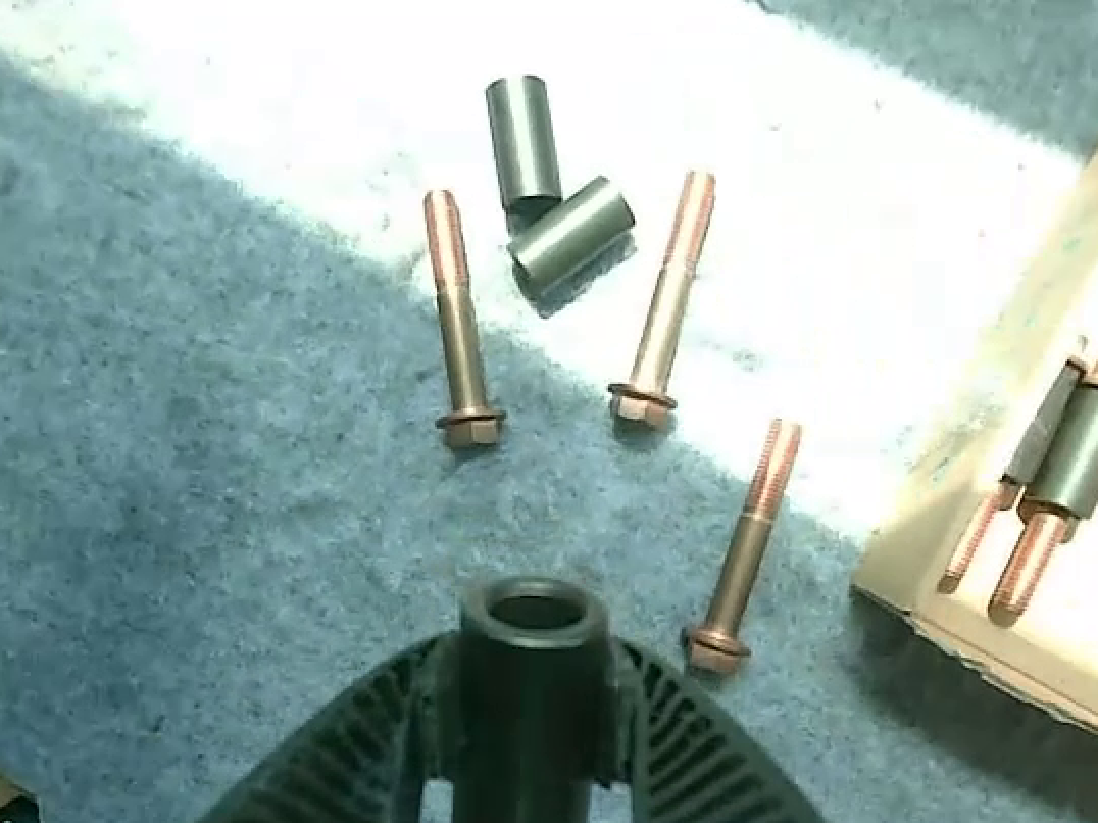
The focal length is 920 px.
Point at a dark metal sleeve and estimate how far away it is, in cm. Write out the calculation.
Position in the image: (525, 787)
Edge pixels: (462, 727), (600, 730)
Size in the image = √((600 − 462)² + (730 − 727)²) = 138 px
Real size ≈ 1.8 cm
Distance = focal length × real size / size in the image = 920 × 1.8 / 138 = 12.0 cm
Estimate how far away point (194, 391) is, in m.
0.271
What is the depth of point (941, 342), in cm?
26.7
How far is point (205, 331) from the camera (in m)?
0.270
